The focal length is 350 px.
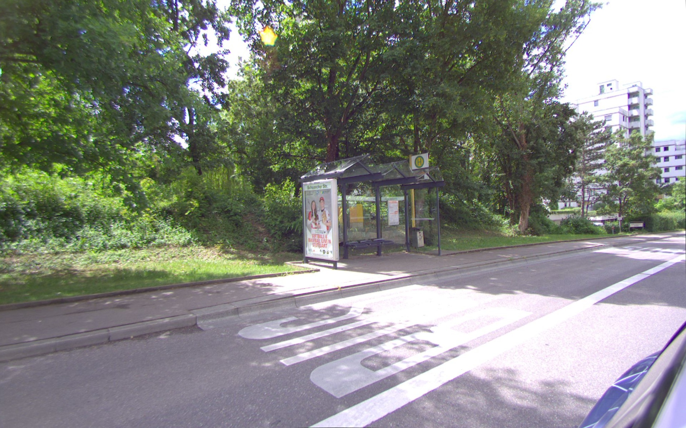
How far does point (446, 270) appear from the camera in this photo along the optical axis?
8675mm

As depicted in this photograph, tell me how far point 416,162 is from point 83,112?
10.1m

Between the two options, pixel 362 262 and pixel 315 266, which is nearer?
pixel 315 266

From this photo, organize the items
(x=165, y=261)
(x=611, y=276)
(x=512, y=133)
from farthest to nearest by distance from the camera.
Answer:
(x=512, y=133) → (x=165, y=261) → (x=611, y=276)

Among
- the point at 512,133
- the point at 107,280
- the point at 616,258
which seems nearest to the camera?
the point at 107,280

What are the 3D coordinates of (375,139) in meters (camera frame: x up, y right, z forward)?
(2.97, 1.62, 15.58)

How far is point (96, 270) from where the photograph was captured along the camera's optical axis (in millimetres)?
8478

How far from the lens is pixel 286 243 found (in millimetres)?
12886

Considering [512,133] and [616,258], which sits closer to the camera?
[616,258]

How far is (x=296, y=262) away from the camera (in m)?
9.78

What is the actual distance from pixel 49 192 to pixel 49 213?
0.62 metres

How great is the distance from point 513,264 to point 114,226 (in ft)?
40.9

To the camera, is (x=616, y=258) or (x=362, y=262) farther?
(x=616, y=258)

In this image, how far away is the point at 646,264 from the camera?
433 inches

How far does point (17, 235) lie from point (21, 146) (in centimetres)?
377

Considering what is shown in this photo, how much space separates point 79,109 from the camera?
8642 mm

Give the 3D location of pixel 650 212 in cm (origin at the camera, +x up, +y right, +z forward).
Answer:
(-25, 3048, 3469)

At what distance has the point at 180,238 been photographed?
38.0 feet

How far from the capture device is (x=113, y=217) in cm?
1152

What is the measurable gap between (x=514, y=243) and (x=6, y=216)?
18208mm

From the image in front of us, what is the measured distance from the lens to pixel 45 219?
10.6 m

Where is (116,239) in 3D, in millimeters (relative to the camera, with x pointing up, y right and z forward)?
(-846, -6649, 10611)

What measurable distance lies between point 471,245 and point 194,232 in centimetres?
1071
